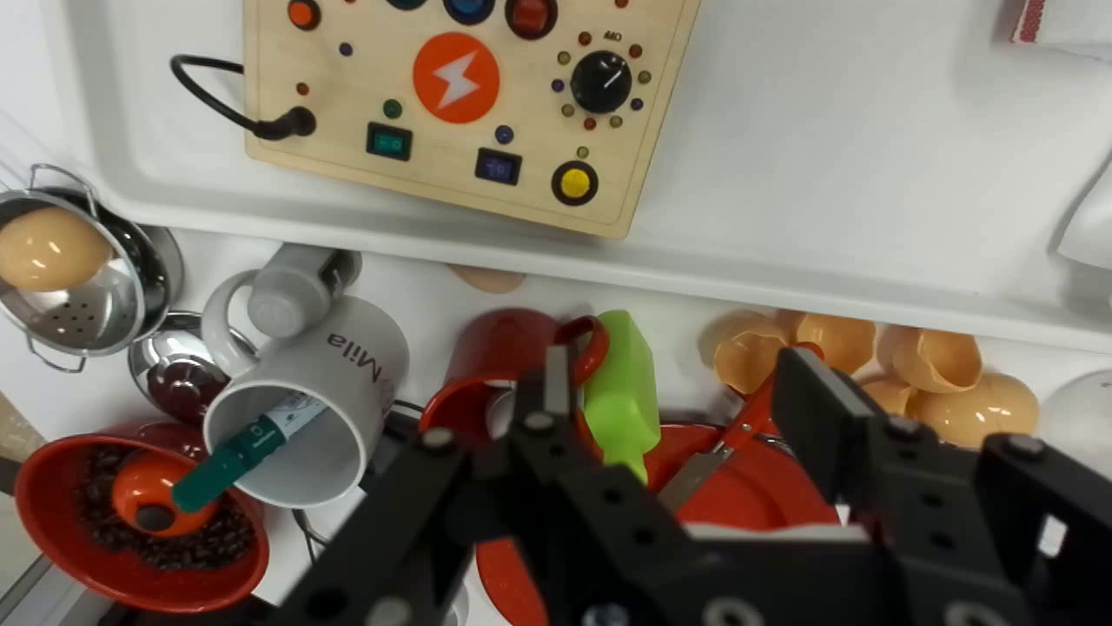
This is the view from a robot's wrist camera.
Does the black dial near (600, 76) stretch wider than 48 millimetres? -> no
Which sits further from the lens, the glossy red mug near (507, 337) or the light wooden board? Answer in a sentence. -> That would be the glossy red mug.
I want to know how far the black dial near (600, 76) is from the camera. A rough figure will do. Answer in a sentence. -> It's roughly 277 millimetres from the lens.
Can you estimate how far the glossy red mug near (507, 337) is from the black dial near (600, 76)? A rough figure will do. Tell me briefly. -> Somewhere around 144 millimetres.
